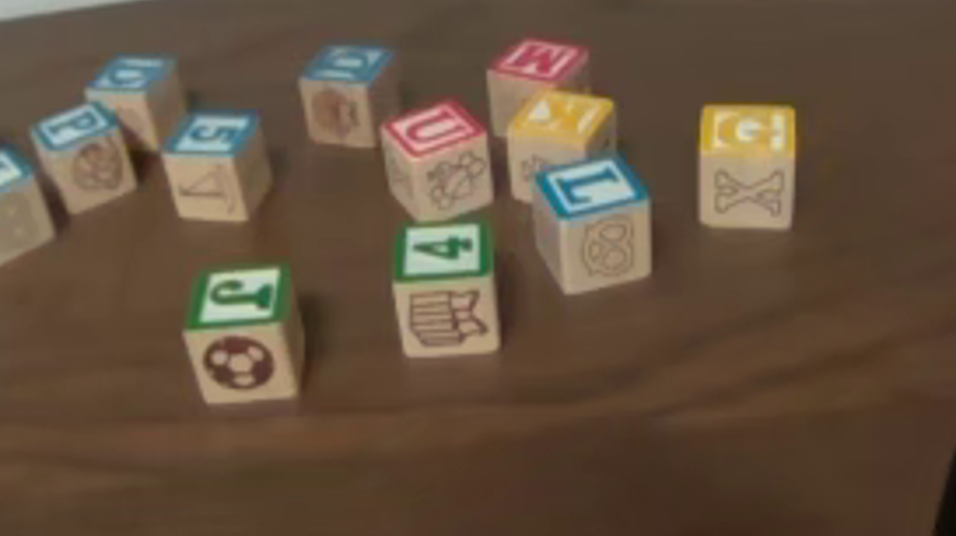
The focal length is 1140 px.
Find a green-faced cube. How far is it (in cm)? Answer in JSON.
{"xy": [442, 253], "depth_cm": 34.9}
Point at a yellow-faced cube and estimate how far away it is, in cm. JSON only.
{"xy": [747, 134], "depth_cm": 38.2}
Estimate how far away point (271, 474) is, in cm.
32.6
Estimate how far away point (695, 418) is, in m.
0.317
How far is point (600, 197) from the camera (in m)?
0.360
